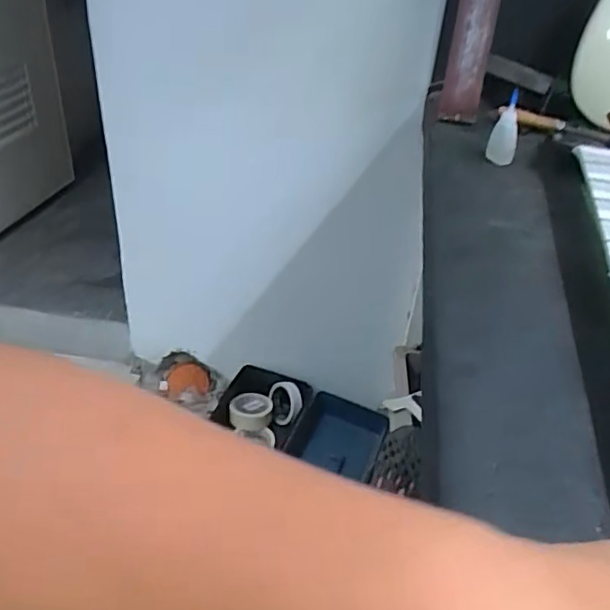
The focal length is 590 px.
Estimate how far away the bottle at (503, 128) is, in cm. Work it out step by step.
Opposite edges: (518, 88), (493, 164)
Physical size ≈ 9.6 cm
Size in the image = sqrt((518 - 493)^2 + (164 - 88)^2) = 80 px
Distance = focal length * physical size / size in the image = 590 * 9.6 / 80 = 70.8 cm
